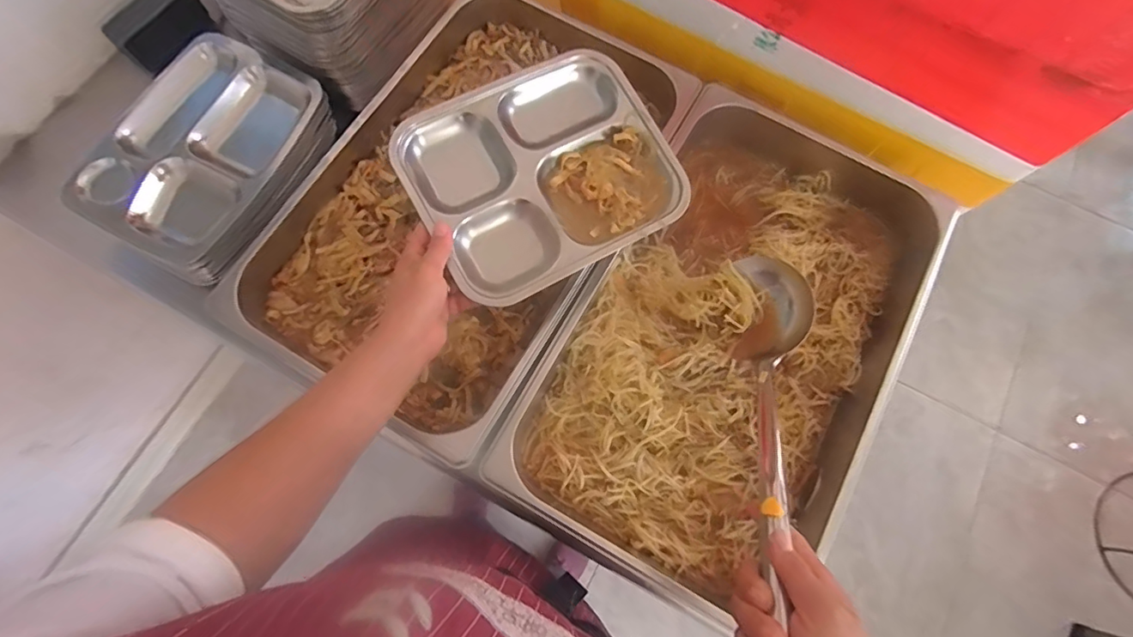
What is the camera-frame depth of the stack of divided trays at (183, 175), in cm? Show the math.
Edge pixels: (285, 65), (135, 248)
Actual size across the line of sight ≈ 29.8 cm
Size in the image = sqrt((285 - 135)^2 + (248 - 65)^2) = 237 px
Focal length ≈ 520 px
Distance from the camera = focal length * actual size / size in the image = 520 * 29.8 / 237 = 65.4 cm
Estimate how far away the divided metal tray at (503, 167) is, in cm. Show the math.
Edge pixels: (427, 230), (649, 113)
Actual size across the line of sight ≈ 24.4 cm
Size in the image = sqrt((649 - 427)^2 + (230 - 113)^2) = 251 px
Distance from the camera = focal length * actual size / size in the image = 520 * 24.4 / 251 = 50.5 cm
